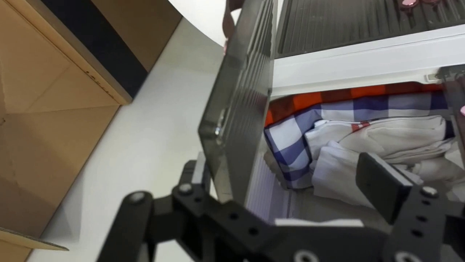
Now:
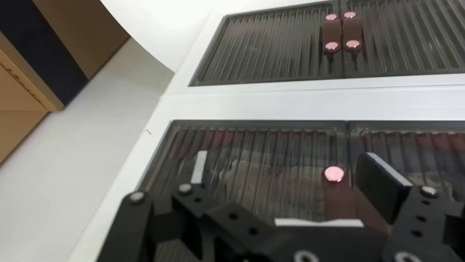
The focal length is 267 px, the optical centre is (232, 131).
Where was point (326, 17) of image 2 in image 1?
out of view
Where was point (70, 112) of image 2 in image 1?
[138, 104]
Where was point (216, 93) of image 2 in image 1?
[299, 62]
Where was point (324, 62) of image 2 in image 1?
[404, 18]
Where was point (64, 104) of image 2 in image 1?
[132, 97]
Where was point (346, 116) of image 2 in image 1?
[437, 65]
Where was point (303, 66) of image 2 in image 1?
[381, 25]
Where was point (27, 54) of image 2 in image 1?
[99, 55]
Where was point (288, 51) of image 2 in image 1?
[362, 13]
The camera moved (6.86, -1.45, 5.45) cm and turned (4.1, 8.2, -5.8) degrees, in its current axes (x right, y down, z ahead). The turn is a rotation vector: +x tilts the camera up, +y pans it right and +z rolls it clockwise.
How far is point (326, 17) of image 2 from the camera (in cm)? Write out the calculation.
Match in image 1: out of view, so can't triangulate
Depth by eye ≈ 38.9 cm
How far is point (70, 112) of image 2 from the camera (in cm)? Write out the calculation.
Match in image 1: (138, 104)
Lens distortion: small
Corrected for the turn = (138, 104) rotated by (-4.1, -8.2, 5.8) degrees = (96, 110)
Shift in x = 96 - 70 = 26 px
Pixels from centre = 96 - 232 = -136 px
Depth = (focal length × move right - pixels from centre × move ahead) / shift = (267 × 6.86 - (-136) × 5.45) / 26 = (1831.62 - (-741.2)) / 26 = 2572.82 / 26 = 99.0 cm
